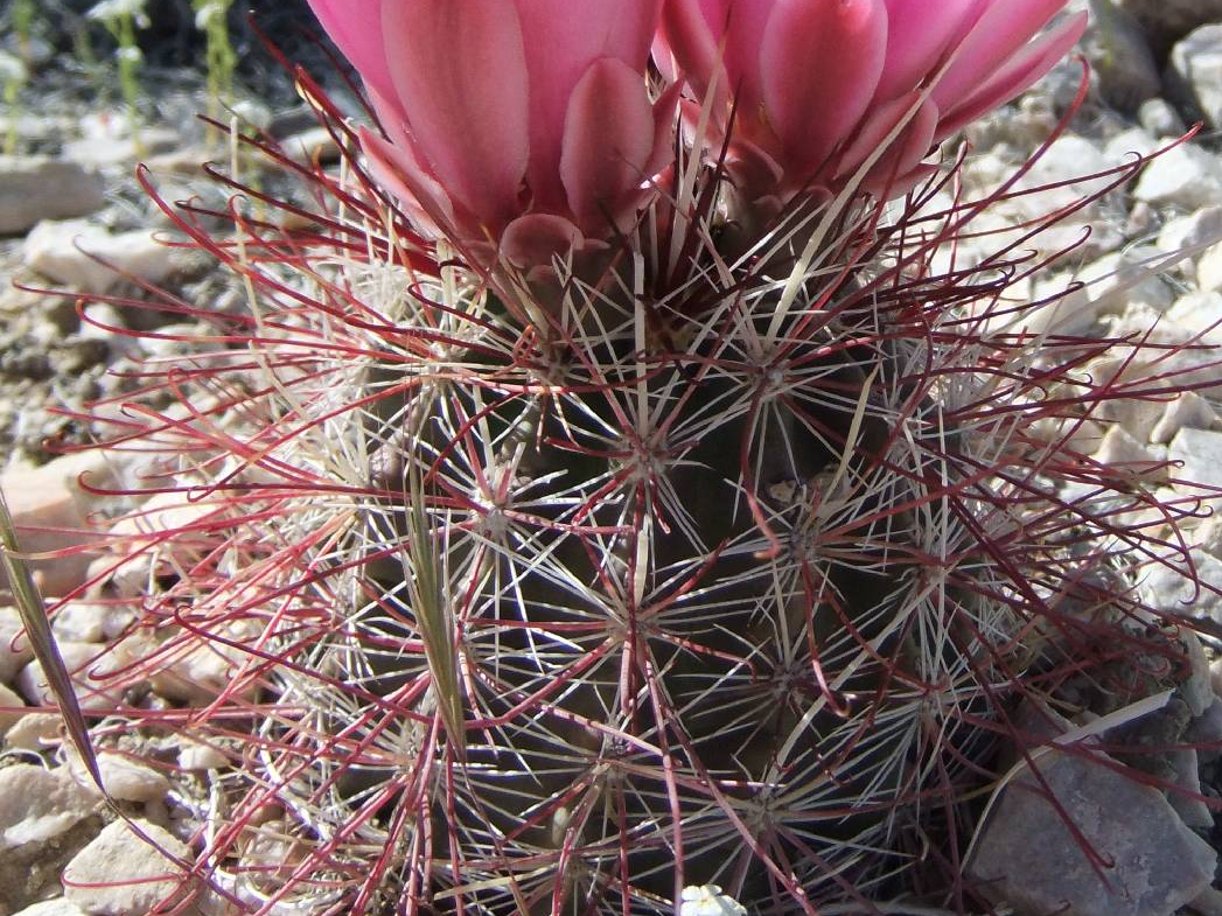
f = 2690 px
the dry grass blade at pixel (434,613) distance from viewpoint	350 millimeters
